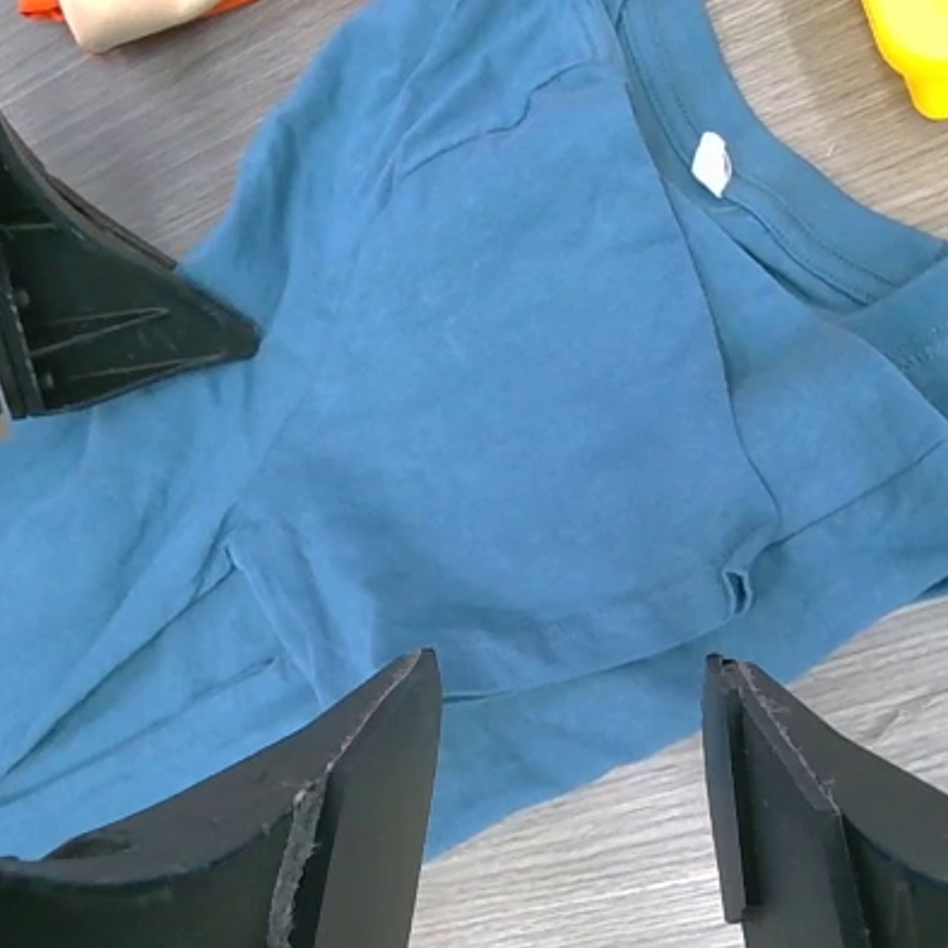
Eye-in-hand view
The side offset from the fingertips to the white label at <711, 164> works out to 4.2 centimetres right.
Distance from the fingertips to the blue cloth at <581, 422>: 18.3 centimetres.
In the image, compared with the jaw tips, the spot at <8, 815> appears lower.
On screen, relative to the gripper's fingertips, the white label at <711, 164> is higher.
